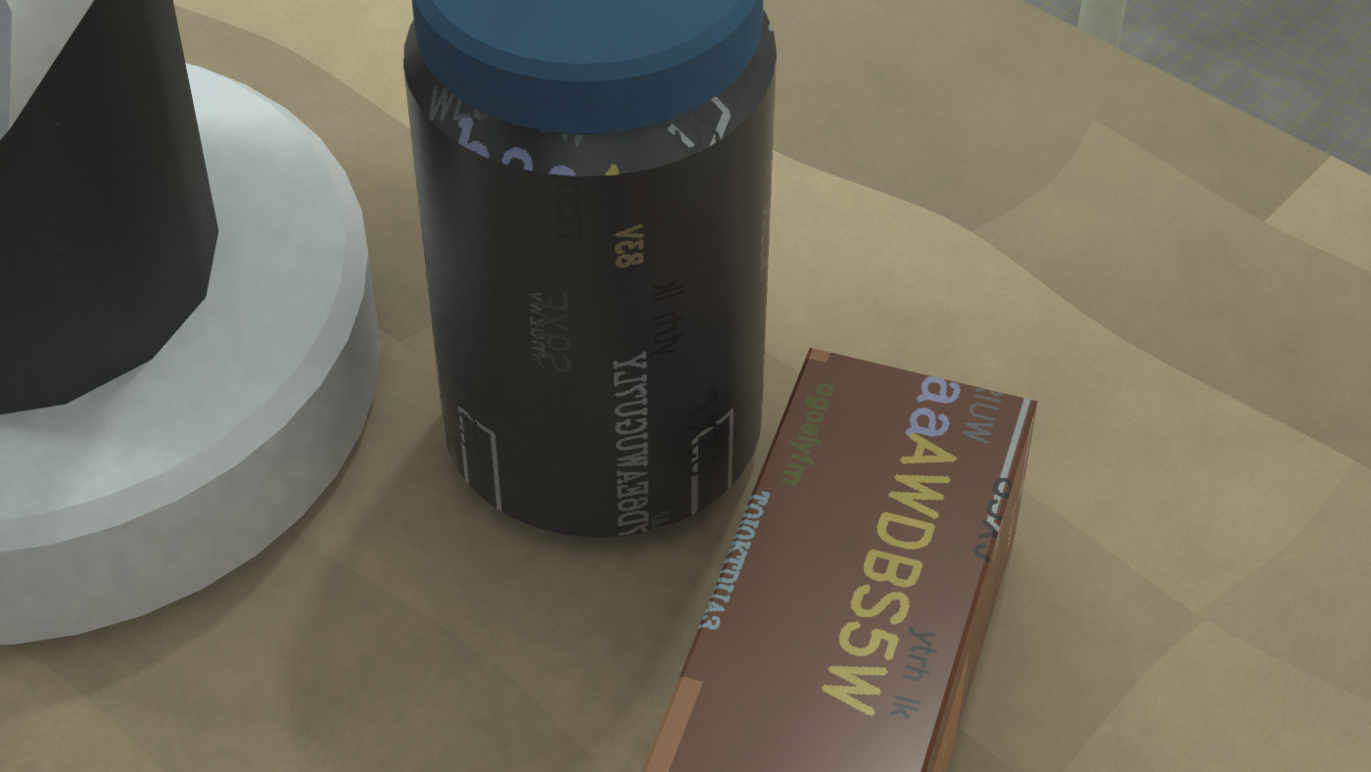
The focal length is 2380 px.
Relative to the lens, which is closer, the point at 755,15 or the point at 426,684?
the point at 755,15

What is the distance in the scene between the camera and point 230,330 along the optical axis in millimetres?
456

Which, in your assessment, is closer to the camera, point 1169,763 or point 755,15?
point 755,15

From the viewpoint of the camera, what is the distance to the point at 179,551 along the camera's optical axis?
1.452 ft

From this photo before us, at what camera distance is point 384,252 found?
52.1cm

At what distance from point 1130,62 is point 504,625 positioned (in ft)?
0.712

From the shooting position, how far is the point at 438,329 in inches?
17.53

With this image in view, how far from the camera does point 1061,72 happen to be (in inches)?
22.12

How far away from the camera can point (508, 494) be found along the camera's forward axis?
0.458 meters

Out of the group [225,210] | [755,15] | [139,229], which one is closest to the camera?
[755,15]

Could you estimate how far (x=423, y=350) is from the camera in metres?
0.501

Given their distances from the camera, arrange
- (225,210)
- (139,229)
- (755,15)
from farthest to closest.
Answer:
(225,210) → (139,229) → (755,15)

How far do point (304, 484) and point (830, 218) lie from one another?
138mm

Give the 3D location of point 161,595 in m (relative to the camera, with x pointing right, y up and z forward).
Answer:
(-0.099, -0.039, 0.448)

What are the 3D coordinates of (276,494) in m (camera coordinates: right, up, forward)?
(-0.078, -0.021, 0.454)

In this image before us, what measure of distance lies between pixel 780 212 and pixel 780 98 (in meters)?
0.038

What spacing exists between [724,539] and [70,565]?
124 mm

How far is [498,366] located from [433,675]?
6.1cm

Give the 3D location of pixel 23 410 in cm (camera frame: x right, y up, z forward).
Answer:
(-12.3, -0.4, 44.2)

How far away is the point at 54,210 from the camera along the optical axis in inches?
16.26

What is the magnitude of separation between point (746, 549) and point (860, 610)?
0.023 meters

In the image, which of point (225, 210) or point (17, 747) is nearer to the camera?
point (17, 747)

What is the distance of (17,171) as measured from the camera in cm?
40.2
